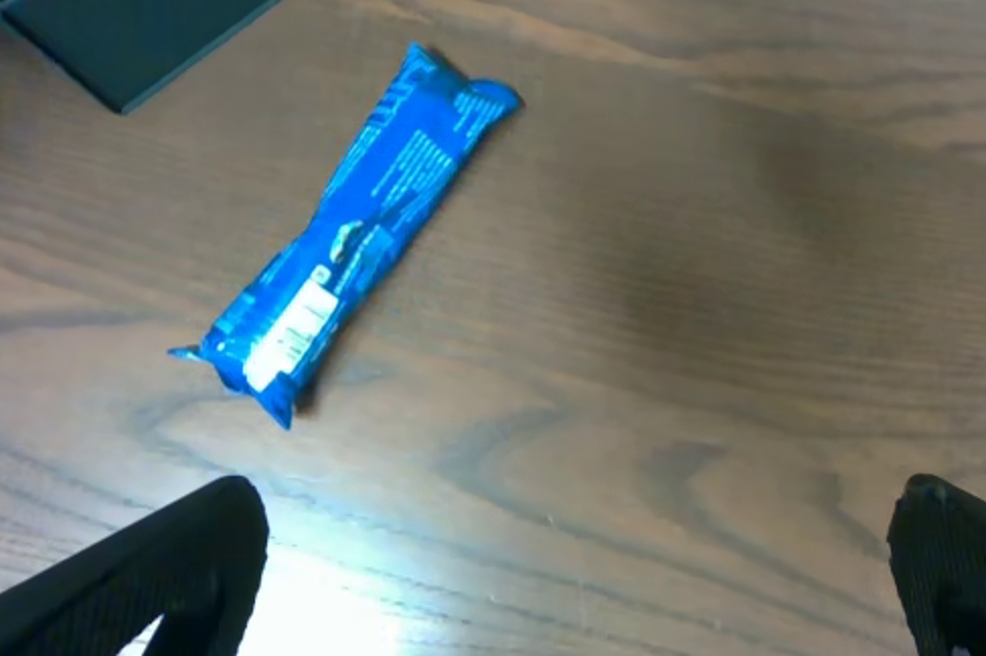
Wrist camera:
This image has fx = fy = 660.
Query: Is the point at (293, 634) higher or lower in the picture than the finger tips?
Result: lower
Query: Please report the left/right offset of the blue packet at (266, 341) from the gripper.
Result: left by 12.4 centimeters
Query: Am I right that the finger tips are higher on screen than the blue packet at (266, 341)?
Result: no
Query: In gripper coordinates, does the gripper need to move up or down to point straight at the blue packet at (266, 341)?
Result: down
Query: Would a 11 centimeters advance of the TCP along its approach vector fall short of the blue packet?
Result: yes
